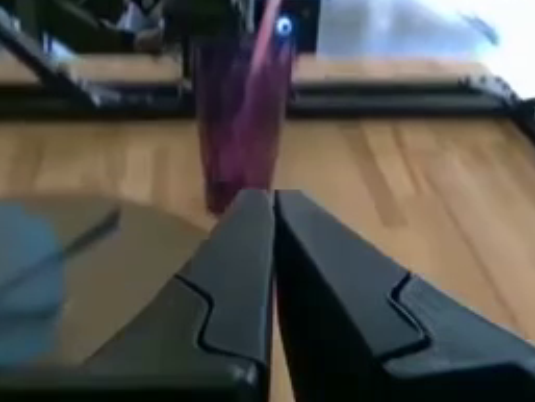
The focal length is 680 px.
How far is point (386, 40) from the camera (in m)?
3.198
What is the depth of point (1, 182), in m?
0.670
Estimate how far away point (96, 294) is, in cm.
53.4
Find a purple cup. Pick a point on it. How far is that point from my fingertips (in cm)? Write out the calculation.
Where the fingertips would meet: at (286, 224), depth: about 10.9 cm
Purple cup: at (240, 101), depth: about 56.5 cm
Forward = object depth - fingertip depth = 56.5 - 10.9 = 45.6 cm
Right of the fingertips: about 0.6 cm
Down from the fingertips: about -2.5 cm
Total distance = sqrt(forward^2 + right^2 + down^2) = sqrt(45.6^2 + 0.6^2 + (-2.5)^2) = 45.7 cm
